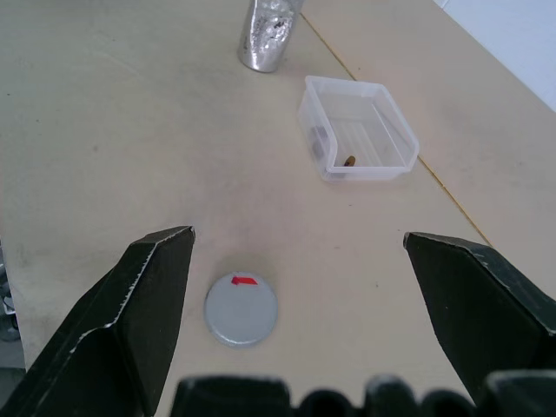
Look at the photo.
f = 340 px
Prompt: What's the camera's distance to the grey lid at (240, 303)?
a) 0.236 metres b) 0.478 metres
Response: a)

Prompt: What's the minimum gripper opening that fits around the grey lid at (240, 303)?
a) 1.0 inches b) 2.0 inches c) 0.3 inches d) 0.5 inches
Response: b)

